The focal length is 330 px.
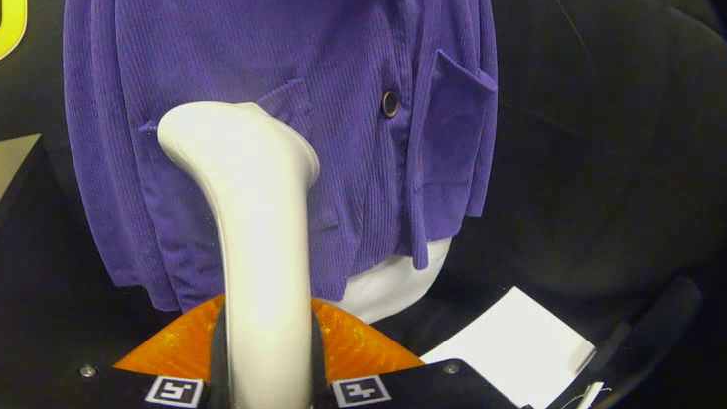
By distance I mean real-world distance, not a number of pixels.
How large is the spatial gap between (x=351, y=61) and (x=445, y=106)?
0.328ft

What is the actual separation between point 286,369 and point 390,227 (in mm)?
207

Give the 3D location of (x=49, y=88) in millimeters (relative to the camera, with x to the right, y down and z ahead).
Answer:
(-674, -278, 418)

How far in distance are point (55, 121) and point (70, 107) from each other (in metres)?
0.576

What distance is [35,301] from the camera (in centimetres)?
13.4

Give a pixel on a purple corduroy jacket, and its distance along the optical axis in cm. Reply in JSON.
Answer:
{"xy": [258, 19], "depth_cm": 17.0}

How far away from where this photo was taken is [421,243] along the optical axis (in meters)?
0.299

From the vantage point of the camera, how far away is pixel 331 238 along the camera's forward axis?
267mm

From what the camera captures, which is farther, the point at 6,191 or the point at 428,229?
the point at 428,229

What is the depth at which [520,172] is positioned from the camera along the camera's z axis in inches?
27.64

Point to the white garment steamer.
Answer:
(258, 227)

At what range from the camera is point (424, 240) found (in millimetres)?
300

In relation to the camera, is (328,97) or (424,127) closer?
(328,97)

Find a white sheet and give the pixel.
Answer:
(516, 356)

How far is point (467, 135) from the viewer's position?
306 millimetres

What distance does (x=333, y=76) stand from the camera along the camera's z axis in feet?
0.703

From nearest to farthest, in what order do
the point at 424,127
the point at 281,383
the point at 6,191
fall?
the point at 281,383, the point at 6,191, the point at 424,127

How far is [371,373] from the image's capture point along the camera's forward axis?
8.9 centimetres

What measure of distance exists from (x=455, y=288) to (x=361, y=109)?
0.828 meters

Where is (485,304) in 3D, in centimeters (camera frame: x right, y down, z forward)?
(36.1, 32.4, 84.2)
